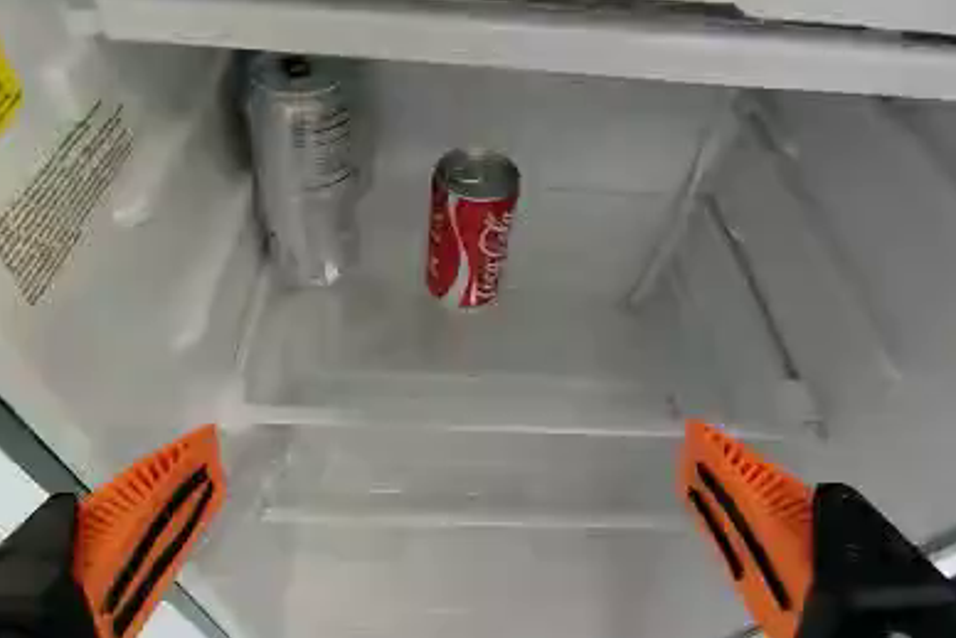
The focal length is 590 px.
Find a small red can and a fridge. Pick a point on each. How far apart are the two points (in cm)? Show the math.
Small red can: pixel (474, 188), depth ≈ 36.4 cm
Fridge: pixel (819, 1), depth ≈ 18.1 cm
Difference across the image ≈ 10.2 cm
Depth difference = 36.4 - 18.1 = 18.3 cm
Total distance = sqrt(difference across the image^2 + depth difference^2) = sqrt(10.2^2 + 18.3^2) = 21.0 cm
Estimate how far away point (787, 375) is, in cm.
41.9
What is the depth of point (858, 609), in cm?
11.1
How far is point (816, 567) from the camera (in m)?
0.12
